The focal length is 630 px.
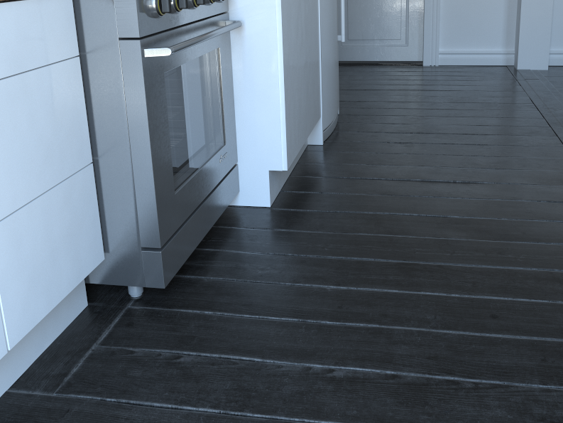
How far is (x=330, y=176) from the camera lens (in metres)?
2.58

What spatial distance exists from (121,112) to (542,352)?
1132 mm

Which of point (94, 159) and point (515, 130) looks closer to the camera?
point (94, 159)

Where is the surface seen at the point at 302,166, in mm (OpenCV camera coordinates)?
(90, -195, 2724)

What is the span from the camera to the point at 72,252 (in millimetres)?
1516

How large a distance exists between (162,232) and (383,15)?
380 centimetres

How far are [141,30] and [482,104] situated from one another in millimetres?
2691

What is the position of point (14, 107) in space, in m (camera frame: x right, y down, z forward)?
(-0.53, -0.21, 1.25)

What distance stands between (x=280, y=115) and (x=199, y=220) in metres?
0.50

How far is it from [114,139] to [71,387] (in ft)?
1.85

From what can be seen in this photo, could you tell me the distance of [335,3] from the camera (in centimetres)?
307

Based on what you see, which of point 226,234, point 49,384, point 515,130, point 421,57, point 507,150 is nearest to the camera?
point 49,384

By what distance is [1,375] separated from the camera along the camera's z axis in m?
1.41

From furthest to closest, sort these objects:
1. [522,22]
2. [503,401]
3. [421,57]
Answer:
1. [421,57]
2. [522,22]
3. [503,401]

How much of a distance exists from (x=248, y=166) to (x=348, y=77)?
2.53 metres

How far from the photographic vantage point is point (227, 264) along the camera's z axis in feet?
6.30

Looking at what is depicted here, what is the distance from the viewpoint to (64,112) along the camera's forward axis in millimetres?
1425

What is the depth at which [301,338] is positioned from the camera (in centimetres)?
156

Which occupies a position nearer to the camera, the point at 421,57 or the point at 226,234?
the point at 226,234

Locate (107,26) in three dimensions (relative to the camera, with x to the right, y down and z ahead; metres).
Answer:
(-0.41, -0.43, 1.44)

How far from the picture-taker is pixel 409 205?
7.46 feet

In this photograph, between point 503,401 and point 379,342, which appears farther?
point 379,342

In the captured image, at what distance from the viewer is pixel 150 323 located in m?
1.65
